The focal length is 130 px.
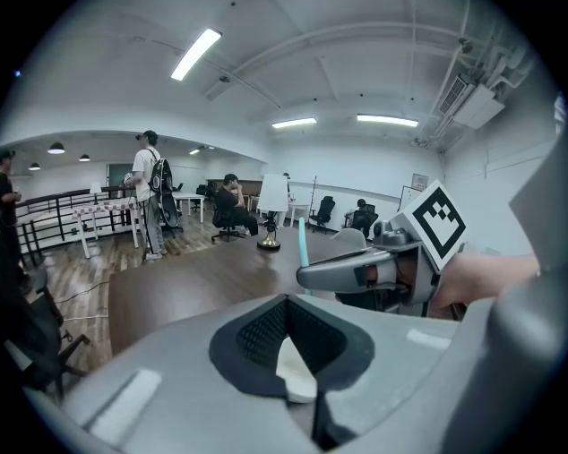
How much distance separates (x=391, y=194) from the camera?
3.041 m

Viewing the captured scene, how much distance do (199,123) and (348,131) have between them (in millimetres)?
3965

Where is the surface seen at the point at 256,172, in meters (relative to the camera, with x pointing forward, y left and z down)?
(5.105, 1.083, -2.172)

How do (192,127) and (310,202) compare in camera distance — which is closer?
(192,127)

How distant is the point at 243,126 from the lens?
3586 millimetres

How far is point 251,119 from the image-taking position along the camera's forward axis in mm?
3635

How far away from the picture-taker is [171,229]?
2506mm

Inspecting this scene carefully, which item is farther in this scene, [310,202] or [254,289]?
[310,202]

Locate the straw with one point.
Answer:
(301, 244)

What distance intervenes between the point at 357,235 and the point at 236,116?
177.22 inches

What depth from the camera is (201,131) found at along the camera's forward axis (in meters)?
2.712

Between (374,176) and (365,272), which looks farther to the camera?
(374,176)

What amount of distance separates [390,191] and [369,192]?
57.1 centimetres

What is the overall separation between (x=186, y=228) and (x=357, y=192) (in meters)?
4.515

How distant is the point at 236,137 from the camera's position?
3.551 metres

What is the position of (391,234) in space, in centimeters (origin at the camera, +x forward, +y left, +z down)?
(12.0, -11.4, 0.7)

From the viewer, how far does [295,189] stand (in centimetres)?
450.5

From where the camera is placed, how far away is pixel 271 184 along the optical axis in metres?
0.626
